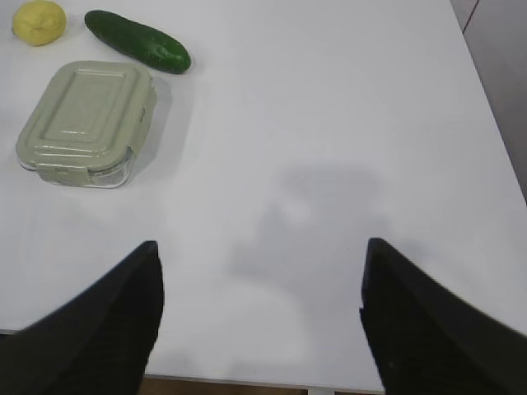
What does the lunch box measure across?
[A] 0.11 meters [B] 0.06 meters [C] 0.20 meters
A
